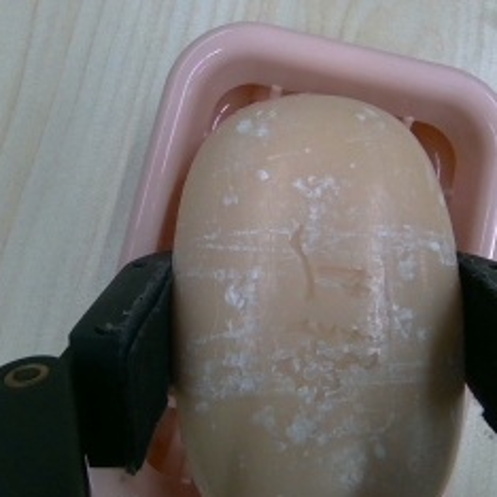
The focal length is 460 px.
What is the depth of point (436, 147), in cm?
12.1
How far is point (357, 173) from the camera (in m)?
0.079
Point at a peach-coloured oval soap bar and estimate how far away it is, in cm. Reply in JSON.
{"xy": [319, 343], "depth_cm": 7.3}
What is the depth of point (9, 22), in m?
0.139
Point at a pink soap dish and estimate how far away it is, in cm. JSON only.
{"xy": [251, 62], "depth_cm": 11.4}
